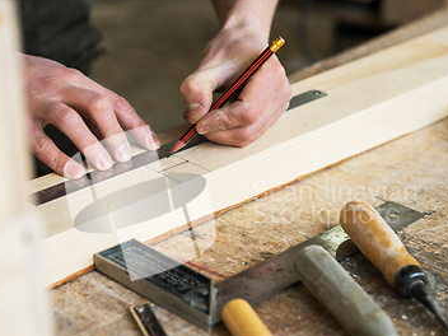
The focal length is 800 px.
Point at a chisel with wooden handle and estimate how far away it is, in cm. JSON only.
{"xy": [405, 273], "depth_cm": 65.1}
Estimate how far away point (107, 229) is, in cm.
71.3
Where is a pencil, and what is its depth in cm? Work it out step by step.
Position in the image: (233, 88)
Opposite edges: (169, 154), (281, 37)
Size in pixels = √((281 − 169)² + (154 − 37)²) = 162 px
Actual size ≈ 16.4 cm
Distance from the camera = focal length × actual size ÷ size in pixels = 800 × 16.4 ÷ 162 = 81.0 cm
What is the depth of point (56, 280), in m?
0.692
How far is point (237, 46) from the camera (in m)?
0.865
